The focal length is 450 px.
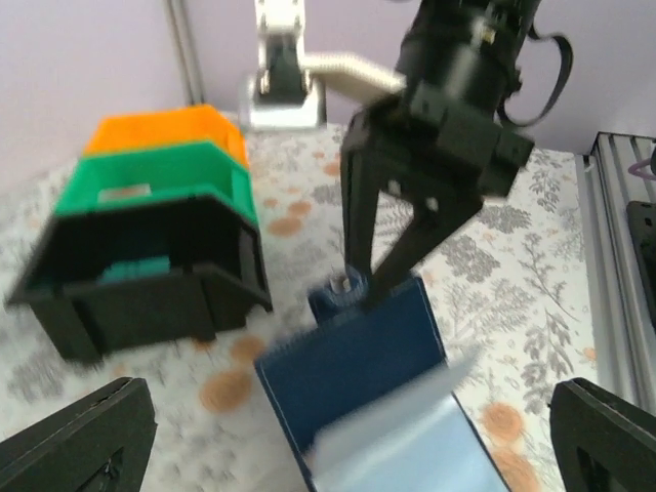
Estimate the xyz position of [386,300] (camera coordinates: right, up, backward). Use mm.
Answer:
(32, -29, -237)

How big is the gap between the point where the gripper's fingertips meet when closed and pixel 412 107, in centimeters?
12.3

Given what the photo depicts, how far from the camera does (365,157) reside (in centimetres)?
20.1

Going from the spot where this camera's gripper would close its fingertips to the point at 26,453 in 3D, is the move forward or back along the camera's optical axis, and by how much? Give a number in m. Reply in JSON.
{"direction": "back", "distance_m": 0.032}

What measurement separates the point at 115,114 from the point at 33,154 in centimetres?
15.4

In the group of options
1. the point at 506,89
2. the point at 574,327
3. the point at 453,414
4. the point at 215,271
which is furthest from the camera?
the point at 574,327

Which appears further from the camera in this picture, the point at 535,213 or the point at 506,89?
the point at 535,213

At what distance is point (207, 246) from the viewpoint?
0.449m

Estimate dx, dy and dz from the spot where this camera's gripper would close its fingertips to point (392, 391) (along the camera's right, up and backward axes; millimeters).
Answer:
(30, -47, -151)

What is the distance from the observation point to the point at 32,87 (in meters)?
0.600

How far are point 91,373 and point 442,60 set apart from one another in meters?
0.342

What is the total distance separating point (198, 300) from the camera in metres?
0.342

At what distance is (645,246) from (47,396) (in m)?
0.543

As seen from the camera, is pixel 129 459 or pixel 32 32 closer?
pixel 129 459

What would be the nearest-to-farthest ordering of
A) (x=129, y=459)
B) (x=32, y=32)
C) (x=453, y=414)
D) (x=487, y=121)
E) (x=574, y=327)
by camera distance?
(x=129, y=459) → (x=487, y=121) → (x=453, y=414) → (x=574, y=327) → (x=32, y=32)

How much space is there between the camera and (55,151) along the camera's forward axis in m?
0.652

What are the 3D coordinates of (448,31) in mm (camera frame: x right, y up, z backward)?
(55, 98, -200)

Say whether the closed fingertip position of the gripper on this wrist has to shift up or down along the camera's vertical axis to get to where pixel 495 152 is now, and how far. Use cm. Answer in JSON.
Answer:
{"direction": "up", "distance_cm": 7.4}

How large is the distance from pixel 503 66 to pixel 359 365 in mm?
165

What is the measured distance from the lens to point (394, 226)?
0.497m

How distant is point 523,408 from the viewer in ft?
1.021

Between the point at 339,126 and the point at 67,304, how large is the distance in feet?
1.707

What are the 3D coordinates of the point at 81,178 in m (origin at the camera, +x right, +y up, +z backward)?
(-0.253, 0.069, -0.463)

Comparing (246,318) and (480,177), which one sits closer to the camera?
(480,177)

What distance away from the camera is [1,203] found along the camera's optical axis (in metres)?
0.581

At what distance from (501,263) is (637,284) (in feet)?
0.396

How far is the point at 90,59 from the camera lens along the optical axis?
67.1cm
